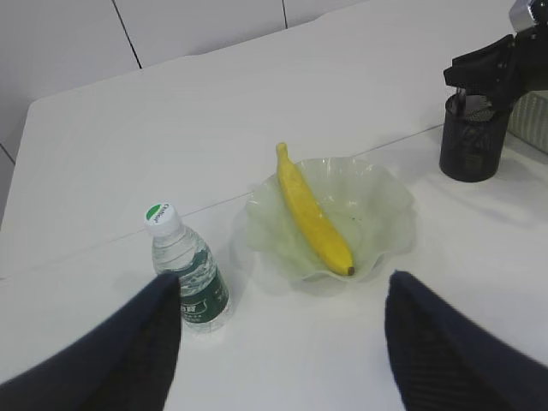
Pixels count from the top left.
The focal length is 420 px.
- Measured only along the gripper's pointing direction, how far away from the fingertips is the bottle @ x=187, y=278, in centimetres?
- 26.3 cm.
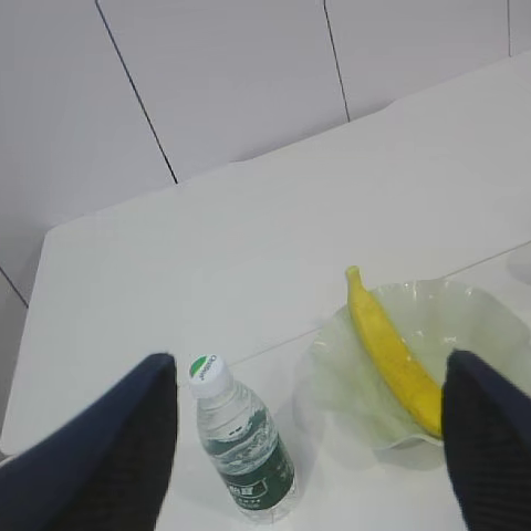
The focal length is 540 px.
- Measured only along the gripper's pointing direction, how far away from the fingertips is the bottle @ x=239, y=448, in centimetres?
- 24.1 cm.
